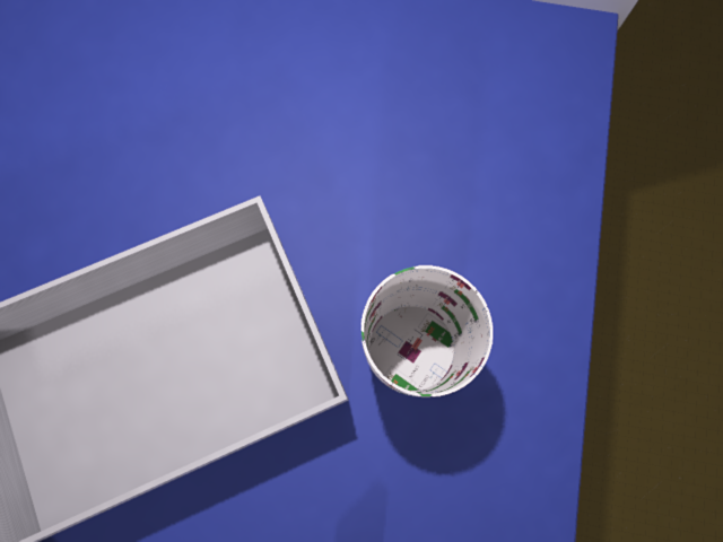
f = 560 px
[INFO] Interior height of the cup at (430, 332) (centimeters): 13.1
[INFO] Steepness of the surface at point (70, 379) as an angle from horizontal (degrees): 0
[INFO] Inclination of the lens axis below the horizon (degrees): 76
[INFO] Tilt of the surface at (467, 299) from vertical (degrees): 1
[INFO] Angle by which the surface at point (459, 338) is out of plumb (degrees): 4
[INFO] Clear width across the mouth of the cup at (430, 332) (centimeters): 9.4
